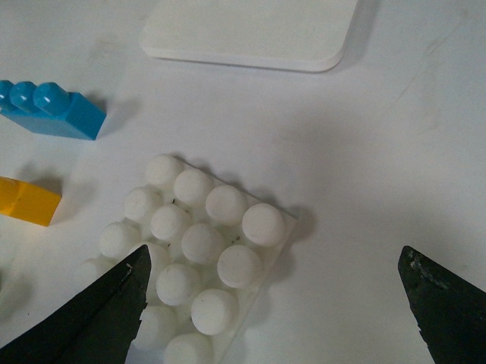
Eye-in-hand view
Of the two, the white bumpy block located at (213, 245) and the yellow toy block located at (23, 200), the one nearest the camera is the white bumpy block.
